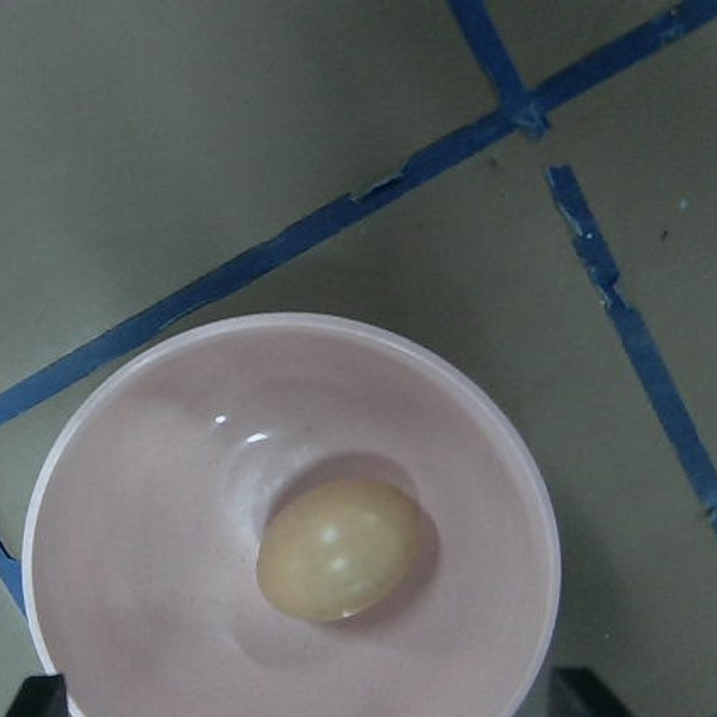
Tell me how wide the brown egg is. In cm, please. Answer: Approximately 5.9cm.
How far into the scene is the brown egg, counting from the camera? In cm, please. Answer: I'd say 25.1cm.
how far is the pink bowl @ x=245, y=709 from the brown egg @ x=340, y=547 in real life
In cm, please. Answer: Roughly 6.4cm in a straight line.
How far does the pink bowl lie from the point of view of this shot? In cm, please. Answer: 26.0cm, roughly.
